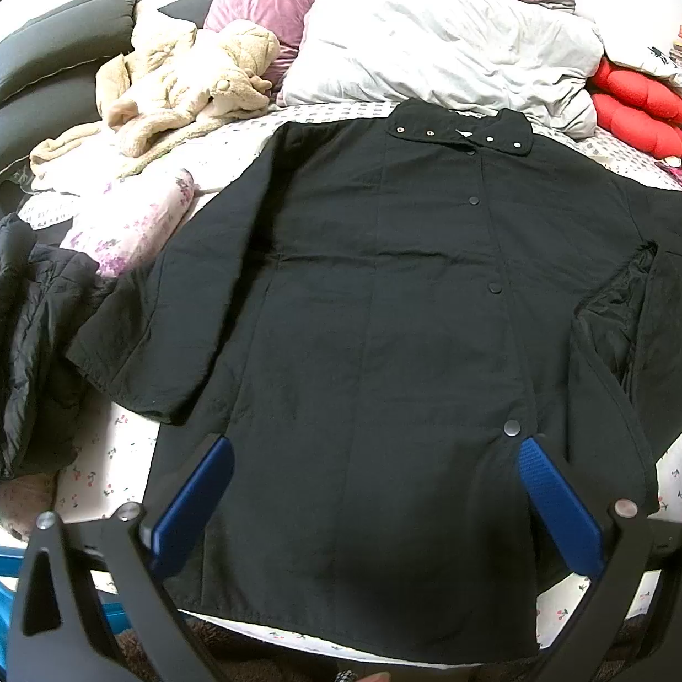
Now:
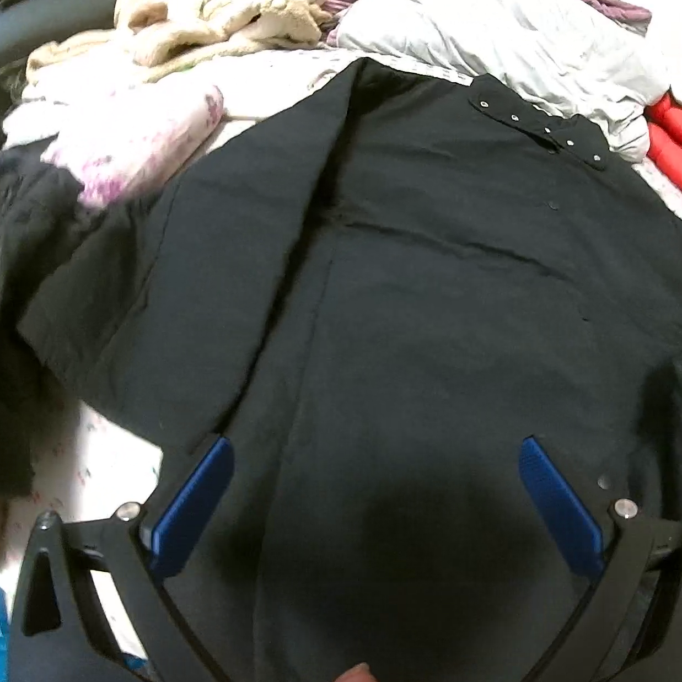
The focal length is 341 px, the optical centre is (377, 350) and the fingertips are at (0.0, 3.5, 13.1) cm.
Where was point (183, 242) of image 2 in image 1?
[171, 293]
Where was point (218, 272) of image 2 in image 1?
[191, 309]
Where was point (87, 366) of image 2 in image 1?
[112, 376]
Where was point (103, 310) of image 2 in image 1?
[121, 342]
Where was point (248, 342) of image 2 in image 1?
[208, 349]
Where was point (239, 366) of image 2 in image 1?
[203, 364]
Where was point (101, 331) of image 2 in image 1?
[120, 355]
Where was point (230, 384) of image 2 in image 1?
[197, 375]
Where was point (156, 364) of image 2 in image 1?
[155, 370]
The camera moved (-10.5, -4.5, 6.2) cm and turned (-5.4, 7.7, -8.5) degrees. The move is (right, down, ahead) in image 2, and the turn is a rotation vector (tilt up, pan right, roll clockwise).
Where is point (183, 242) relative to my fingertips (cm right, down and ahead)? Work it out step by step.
Same point in image 1: (171, 293)
Lens distortion: too large to triangulate
Depth by eye ≈ 21.0 cm
Right of the camera ≈ -14.1 cm
Down from the camera ≈ -7.8 cm
Offset = (right, down, depth) - fingertips = (-14.1, -7.8, 21.0) - (0.0, 3.5, 13.1) = (-14.1, -11.3, 7.9) cm
Between the fingers? no
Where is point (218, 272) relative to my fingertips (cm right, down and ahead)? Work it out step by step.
Same point in image 1: (191, 309)
Lens distortion: too large to triangulate
Depth by eye ≈ 20.5 cm
Right of the camera ≈ -10.6 cm
Down from the camera ≈ -5.2 cm
Offset = (right, down, depth) - fingertips = (-10.6, -5.2, 20.5) - (0.0, 3.5, 13.1) = (-10.6, -8.7, 7.4) cm
Between the fingers? no
